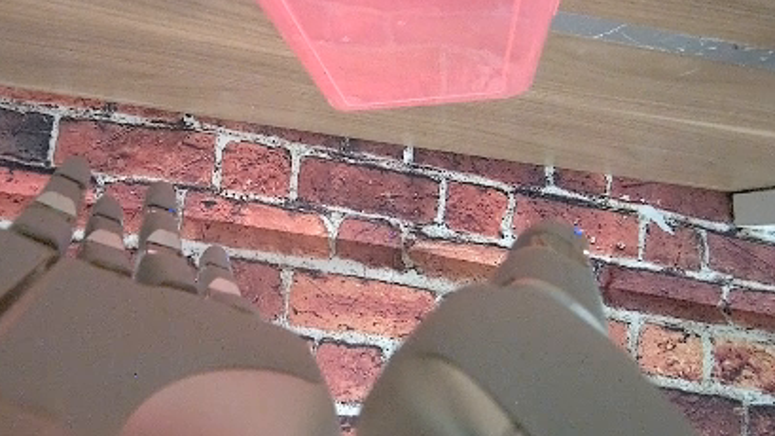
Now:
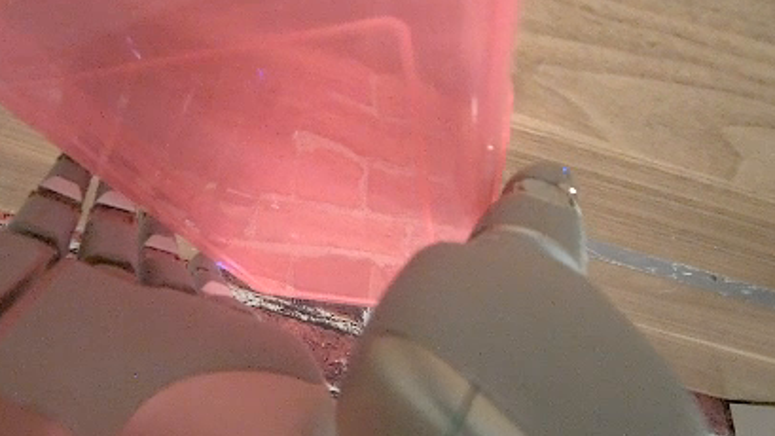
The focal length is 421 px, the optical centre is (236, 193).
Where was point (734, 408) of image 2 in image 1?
[736, 197]
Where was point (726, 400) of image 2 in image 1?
[730, 192]
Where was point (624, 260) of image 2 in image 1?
[656, 43]
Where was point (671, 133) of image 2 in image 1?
out of view
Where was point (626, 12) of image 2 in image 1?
out of view
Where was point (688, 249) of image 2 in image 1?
[716, 18]
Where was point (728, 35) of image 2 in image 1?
out of view
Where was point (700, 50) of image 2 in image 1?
out of view
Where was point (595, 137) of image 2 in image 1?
out of view
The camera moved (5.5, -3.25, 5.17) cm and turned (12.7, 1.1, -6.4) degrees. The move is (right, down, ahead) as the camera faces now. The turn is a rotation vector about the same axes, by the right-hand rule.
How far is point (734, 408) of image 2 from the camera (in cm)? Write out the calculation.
Same point in image 1: (736, 197)
Lens distortion: small, but non-square pixels can throw off triangulation
Depth by eye ≈ 50.7 cm
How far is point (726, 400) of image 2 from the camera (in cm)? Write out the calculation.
Same point in image 1: (730, 192)
Lens distortion: small, but non-square pixels can throw off triangulation
Depth by eye ≈ 51.3 cm
